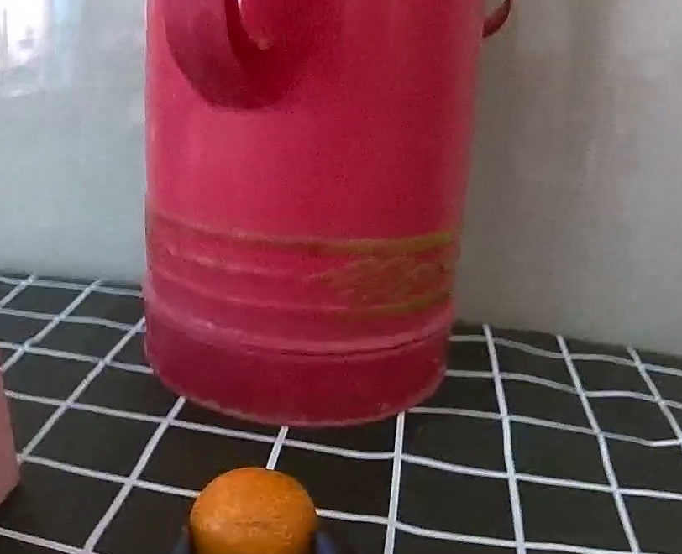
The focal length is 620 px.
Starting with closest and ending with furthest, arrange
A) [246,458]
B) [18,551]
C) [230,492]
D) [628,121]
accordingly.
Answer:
[230,492] < [18,551] < [246,458] < [628,121]

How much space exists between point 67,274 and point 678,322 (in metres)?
0.41

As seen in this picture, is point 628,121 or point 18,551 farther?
point 628,121

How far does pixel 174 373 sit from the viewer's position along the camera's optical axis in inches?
10.31

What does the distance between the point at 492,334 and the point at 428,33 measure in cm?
18.4

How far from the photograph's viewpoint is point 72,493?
0.19 meters

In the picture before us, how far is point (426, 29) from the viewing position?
21.4 centimetres

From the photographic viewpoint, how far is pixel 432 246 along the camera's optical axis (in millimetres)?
252

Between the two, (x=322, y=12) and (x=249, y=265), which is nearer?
(x=322, y=12)

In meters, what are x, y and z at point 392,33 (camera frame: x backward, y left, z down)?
(-0.208, -0.020, -0.085)

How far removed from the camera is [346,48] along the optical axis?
0.20m

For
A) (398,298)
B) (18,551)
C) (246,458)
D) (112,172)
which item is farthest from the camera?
(112,172)

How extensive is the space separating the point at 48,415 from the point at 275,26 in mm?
176

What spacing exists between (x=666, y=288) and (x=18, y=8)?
0.45 m

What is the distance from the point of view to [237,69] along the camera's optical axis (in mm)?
189

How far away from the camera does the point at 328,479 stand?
0.22 meters

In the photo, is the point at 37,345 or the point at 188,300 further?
the point at 37,345

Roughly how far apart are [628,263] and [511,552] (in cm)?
23.1

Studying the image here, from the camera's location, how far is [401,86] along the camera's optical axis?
21.7cm

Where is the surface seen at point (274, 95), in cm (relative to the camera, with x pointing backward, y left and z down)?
(-20.6, 2.1, -6.2)

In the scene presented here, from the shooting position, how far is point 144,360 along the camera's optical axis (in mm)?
283

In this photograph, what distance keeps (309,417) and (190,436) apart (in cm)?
4.8

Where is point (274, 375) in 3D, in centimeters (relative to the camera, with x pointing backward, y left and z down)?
(-24.1, 2.6, 3.8)
